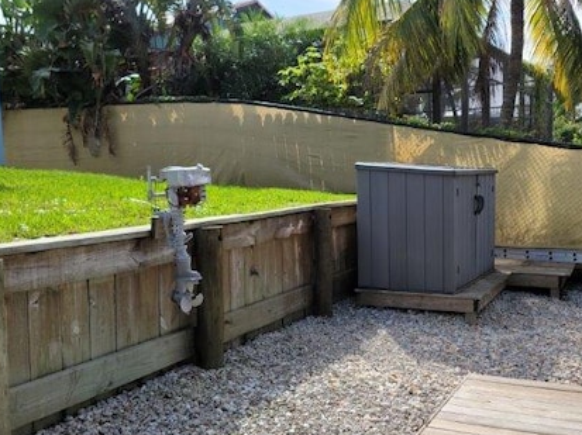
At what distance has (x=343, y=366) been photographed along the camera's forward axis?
4.55 metres

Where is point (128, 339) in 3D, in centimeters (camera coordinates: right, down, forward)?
(-85, 65, 386)

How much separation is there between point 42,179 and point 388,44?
561 cm

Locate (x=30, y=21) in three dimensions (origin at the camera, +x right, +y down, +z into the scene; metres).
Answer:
(-4.70, -3.54, 13.52)

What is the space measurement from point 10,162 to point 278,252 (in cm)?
839

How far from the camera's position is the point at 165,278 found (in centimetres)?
413

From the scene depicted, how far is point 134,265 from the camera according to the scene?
3793mm

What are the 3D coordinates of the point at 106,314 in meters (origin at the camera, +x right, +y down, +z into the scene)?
(-0.92, 0.49, 3.68)

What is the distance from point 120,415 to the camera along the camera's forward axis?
356cm

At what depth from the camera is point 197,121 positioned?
34.2 ft

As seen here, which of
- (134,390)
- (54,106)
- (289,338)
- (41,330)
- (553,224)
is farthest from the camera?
(54,106)

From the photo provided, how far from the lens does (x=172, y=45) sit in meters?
15.8

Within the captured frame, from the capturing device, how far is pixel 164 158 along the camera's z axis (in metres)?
10.9

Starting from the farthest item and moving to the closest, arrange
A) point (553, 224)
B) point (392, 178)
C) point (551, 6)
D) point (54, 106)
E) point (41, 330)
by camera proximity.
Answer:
point (54, 106), point (551, 6), point (553, 224), point (392, 178), point (41, 330)

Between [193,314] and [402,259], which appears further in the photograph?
[402,259]

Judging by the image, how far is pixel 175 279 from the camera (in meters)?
4.12

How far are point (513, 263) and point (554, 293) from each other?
2.37 feet

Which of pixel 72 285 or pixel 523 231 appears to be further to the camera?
pixel 523 231

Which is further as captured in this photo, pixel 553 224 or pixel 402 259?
pixel 553 224

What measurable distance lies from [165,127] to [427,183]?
5.88m

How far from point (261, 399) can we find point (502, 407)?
1.34 metres

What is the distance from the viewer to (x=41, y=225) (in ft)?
13.1

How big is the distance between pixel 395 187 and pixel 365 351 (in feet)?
5.48
